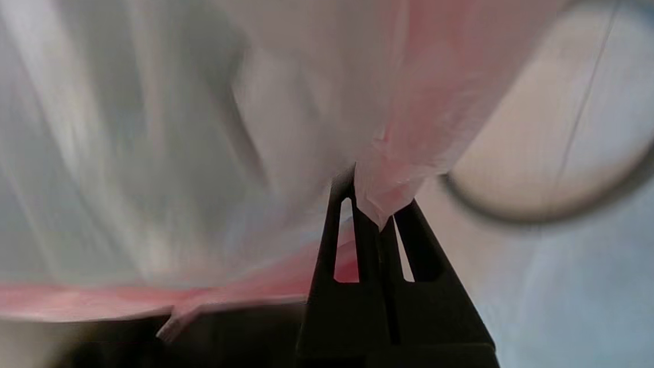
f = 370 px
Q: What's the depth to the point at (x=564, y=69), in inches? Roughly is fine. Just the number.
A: 13
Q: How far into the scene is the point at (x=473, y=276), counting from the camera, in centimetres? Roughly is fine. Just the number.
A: 49
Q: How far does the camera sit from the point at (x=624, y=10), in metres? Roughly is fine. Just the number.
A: 0.31
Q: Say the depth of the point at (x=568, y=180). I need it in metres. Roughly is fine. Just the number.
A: 0.40
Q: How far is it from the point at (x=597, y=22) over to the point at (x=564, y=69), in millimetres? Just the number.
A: 44
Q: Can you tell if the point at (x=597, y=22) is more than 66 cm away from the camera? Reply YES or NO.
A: NO.
